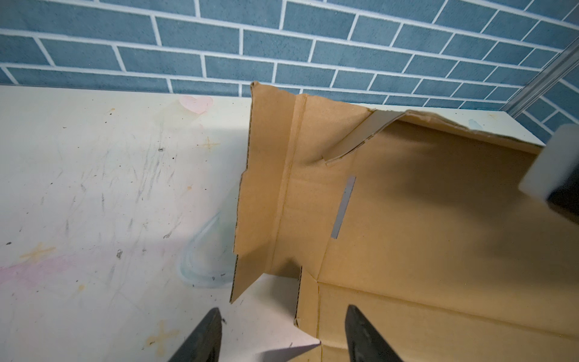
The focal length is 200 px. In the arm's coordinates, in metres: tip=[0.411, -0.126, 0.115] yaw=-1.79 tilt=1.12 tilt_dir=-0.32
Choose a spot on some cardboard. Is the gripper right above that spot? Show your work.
Cardboard: at (422, 234)
Going straight down, the gripper lands at: (254, 338)
Offset right in the picture ≈ 0.139 m
Offset up in the picture ≈ 0.067 m
Picture right, in the arm's axes = (cos(yaw), sin(yaw)) = (cos(-1.79), sin(-1.79)) = (-0.217, -0.976)
Picture up, in the arm's axes = (-sin(yaw), cos(yaw)) = (0.976, -0.217)
Move = offset right × picture right + offset up × picture up = 0.139 × (-0.217, -0.976) + 0.067 × (0.976, -0.217) = (0.035, -0.150) m
New position = tip + move = (0.411, -0.126) + (0.035, -0.150) = (0.446, -0.276) m
Distance to move = √(0.035² + (-0.150)²) = 0.154 m
Lined up (within 0.02 m)? 0.154 ≥ 0.02, so no
